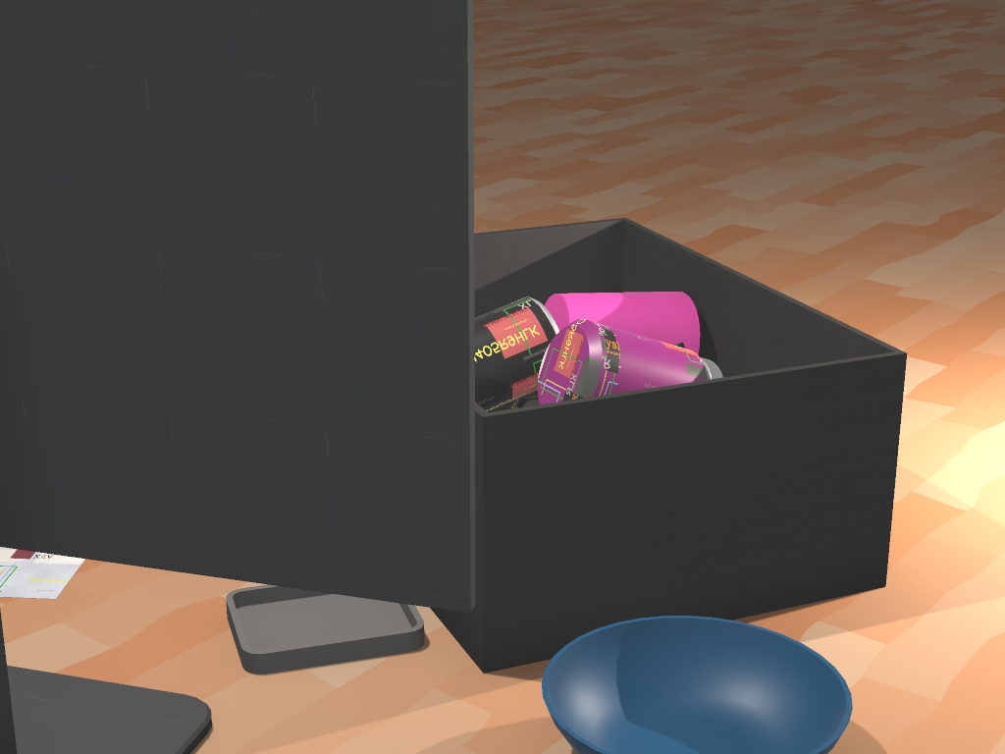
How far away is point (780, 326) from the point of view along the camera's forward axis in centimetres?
116.8

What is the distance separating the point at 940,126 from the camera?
8.900ft

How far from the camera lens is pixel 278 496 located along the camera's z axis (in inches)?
30.59

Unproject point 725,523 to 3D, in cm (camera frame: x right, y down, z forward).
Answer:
(14.4, 9.4, 102.5)

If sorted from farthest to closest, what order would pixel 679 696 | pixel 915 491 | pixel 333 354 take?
pixel 915 491 > pixel 679 696 > pixel 333 354

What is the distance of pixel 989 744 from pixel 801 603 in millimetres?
187

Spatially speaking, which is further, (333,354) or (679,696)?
(679,696)

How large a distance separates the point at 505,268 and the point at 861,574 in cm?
42.4

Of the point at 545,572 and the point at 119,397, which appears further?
the point at 545,572

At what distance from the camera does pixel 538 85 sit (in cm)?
310.4

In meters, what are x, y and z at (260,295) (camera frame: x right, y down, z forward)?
(-0.113, -0.038, 0.744)

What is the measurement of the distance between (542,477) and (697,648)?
139mm

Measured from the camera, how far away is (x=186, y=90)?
72.1cm

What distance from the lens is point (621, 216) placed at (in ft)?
6.898

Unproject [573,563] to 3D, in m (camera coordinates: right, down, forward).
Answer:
(0.044, 0.115, 0.987)

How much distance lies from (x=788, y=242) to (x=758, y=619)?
994 millimetres

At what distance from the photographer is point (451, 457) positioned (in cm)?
74.3

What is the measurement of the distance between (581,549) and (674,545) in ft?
0.219

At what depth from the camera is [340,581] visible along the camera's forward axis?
2.568ft

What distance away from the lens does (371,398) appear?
745mm

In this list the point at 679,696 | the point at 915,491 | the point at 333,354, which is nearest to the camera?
the point at 333,354

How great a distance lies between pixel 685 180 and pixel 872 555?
1293mm
